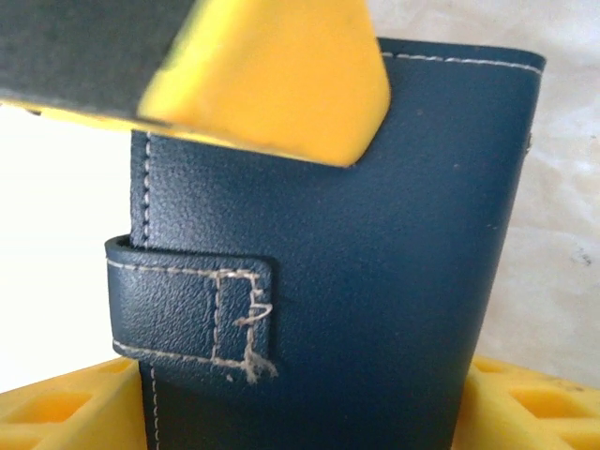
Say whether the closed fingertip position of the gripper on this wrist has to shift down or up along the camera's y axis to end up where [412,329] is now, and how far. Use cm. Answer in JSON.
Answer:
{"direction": "up", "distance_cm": 1.6}

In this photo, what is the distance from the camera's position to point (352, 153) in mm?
62

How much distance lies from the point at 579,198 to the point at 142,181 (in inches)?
5.18

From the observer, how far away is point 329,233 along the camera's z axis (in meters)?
0.068

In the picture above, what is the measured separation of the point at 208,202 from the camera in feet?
0.227

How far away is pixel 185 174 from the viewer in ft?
0.226

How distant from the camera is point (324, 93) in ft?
0.171

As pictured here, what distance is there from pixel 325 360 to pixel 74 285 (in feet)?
0.693

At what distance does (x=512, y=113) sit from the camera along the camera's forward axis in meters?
0.062

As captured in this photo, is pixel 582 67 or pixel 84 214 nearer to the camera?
pixel 582 67

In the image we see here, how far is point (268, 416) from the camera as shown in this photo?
7.5 centimetres

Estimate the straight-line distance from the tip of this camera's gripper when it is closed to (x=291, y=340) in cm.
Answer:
2.6

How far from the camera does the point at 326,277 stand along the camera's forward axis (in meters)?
0.069

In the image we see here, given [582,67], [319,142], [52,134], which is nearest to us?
[319,142]

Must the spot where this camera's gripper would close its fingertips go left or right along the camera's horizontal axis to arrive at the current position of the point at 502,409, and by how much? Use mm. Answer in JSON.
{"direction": "right", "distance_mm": 34}

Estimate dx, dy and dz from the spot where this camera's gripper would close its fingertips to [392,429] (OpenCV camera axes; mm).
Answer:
(18, 5, -20)

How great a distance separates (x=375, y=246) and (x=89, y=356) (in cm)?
20.7

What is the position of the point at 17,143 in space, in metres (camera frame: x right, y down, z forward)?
(-0.223, -0.067, 0.288)

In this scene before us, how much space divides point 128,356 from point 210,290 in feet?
0.079

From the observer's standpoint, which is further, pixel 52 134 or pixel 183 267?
pixel 52 134

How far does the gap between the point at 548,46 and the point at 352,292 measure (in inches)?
5.05

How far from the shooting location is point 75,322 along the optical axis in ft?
0.718

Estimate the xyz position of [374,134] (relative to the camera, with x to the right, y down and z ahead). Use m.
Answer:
(0.013, -0.016, 0.064)

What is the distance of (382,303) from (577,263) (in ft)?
0.289

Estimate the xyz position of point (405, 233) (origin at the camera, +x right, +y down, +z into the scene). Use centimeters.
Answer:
(1.9, 0.1, 6.6)

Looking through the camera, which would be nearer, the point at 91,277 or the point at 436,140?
the point at 436,140

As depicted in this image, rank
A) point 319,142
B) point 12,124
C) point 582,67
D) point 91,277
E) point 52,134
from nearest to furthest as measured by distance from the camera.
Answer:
point 319,142 → point 582,67 → point 91,277 → point 52,134 → point 12,124
